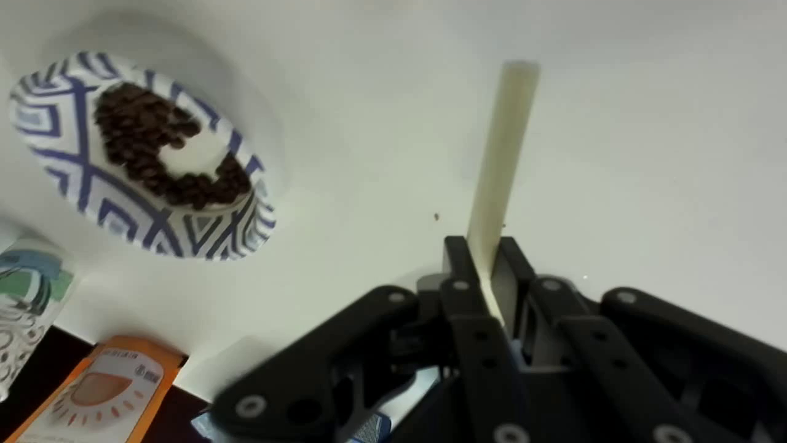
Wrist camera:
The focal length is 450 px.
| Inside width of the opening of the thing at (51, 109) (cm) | 13 |
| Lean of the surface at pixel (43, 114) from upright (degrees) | 28 |
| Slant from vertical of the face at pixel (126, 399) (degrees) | 5 |
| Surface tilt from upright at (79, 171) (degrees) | 25 |
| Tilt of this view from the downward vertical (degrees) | 46 |
